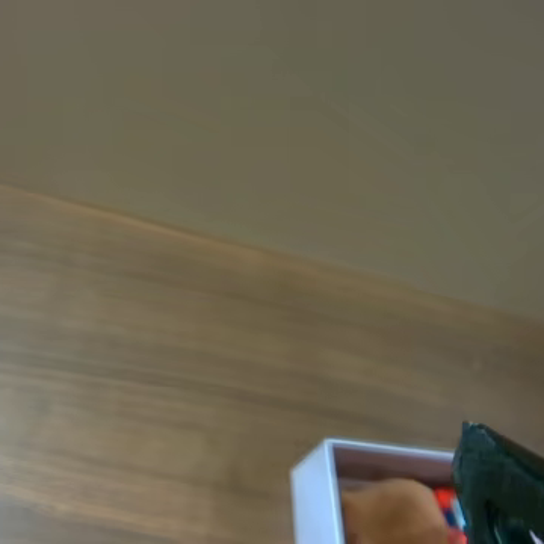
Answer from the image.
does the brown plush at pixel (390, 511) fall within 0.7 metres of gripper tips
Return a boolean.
True
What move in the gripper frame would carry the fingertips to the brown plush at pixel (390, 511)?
0.146 metres right, then 0.298 metres down, then 0.217 metres forward
